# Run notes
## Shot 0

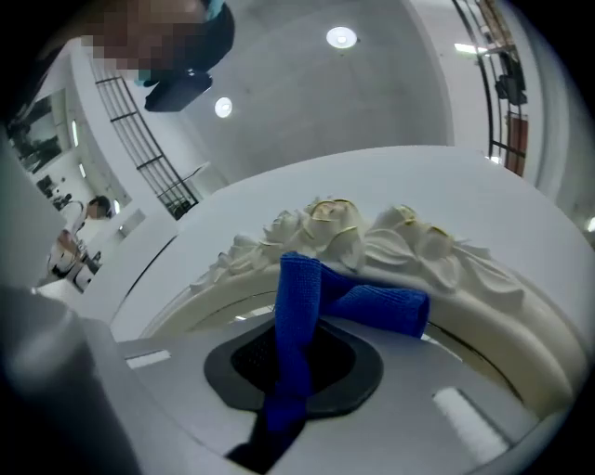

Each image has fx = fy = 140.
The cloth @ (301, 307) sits 7.5 cm from the camera.
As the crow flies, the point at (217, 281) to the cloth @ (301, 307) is 11.5 cm.
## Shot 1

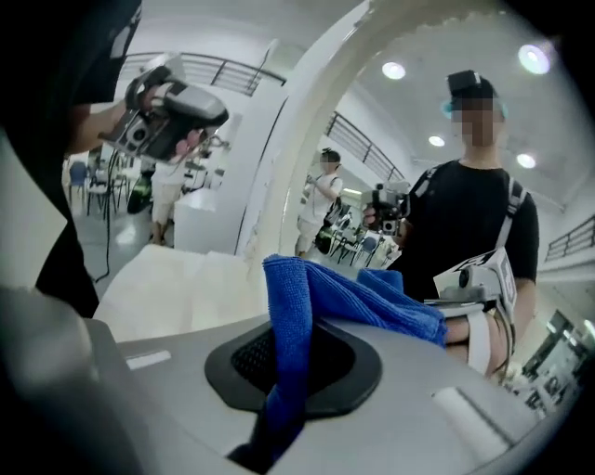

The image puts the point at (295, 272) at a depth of 7.9 cm.
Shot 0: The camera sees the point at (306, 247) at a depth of 11.5 cm.
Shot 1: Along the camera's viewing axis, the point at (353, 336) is 6.6 cm out.
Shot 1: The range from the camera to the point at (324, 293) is 9.1 cm.
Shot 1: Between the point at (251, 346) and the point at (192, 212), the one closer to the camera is the point at (251, 346).
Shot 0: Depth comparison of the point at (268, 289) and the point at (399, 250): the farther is the point at (268, 289).
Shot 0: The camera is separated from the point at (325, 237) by 10.8 cm.
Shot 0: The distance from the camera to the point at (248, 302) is 14.6 cm.
